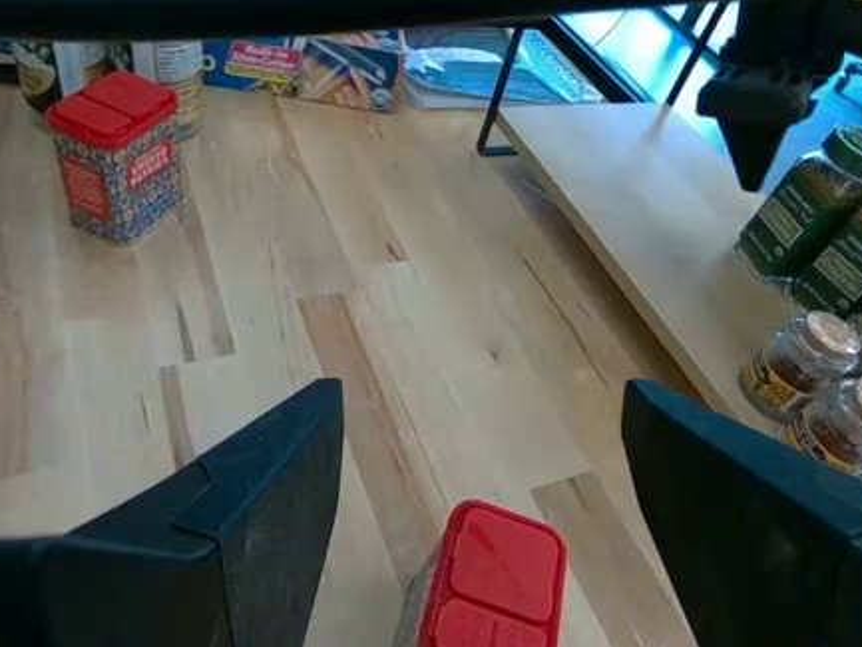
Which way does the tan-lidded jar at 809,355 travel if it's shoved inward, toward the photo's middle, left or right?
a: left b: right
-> a
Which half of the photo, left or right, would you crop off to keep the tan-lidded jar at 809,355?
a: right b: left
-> b
